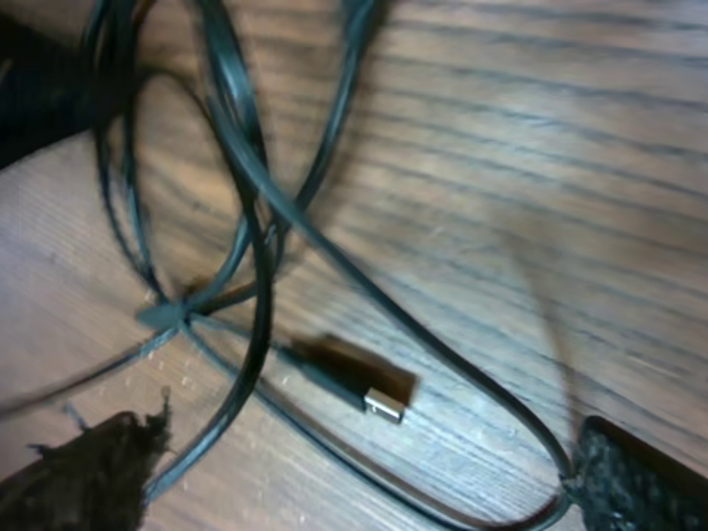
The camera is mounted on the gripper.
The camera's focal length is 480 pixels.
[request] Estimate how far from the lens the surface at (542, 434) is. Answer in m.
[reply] About 0.145 metres
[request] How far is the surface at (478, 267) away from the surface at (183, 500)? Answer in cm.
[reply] About 20.1 centimetres
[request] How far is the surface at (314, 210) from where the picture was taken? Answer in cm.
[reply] About 15.6 centimetres
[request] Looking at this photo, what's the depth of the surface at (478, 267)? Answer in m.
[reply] About 0.138 metres
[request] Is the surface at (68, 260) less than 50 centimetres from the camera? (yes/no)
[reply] Yes
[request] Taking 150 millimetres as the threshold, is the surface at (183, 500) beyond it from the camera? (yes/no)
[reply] Yes
